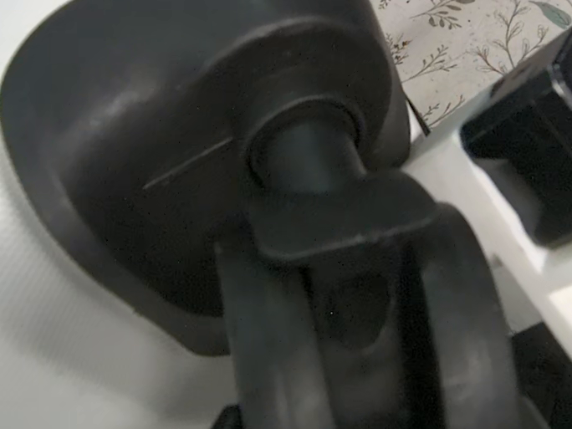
The z-distance from the camera to the black wheel housing at (194, 130) is 10 cm.
Looking through the camera, point (16, 203) is about 12 cm away.
The depth of point (134, 109) is 10 cm.
The camera is separated from point (118, 298) by 12 cm.
The scene depth at point (13, 211) is 12 cm.
